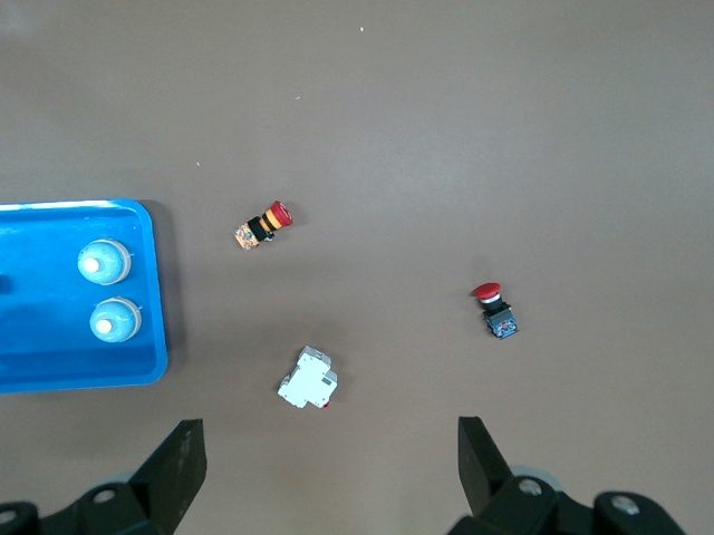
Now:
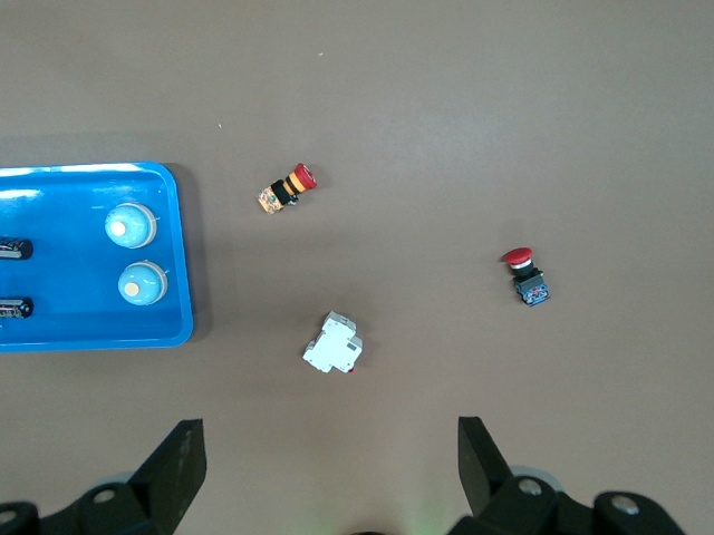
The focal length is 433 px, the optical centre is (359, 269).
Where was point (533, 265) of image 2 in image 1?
[502, 300]
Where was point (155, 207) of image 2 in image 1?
[130, 244]
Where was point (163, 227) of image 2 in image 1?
[137, 263]
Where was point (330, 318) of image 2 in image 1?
[305, 353]
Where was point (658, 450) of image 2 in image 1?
[627, 478]
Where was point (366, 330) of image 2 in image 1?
[341, 364]
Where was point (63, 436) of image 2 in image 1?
[20, 482]
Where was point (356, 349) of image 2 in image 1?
[331, 384]
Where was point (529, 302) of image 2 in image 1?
[499, 335]
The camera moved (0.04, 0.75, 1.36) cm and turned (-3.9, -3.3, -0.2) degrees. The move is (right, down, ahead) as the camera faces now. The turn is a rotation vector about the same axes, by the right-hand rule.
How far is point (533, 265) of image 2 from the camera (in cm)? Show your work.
Match in image 1: (502, 300)
Lens distortion: small
Corrected for the turn = (502, 300) rotated by (3.9, 3.3, 0.2) degrees = (530, 271)
Shift in y = 271 − 265 = 6 px, too small to triangulate
Depth ≈ 60.5 cm
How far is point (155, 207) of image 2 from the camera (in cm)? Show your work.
Match in image 1: (130, 244)
Lens distortion: small
Corrected for the turn = (130, 244) rotated by (3.9, 3.3, 0.2) degrees = (160, 215)
Shift in y = 215 − 207 = 8 px, too small to triangulate
Depth ≈ 61.5 cm
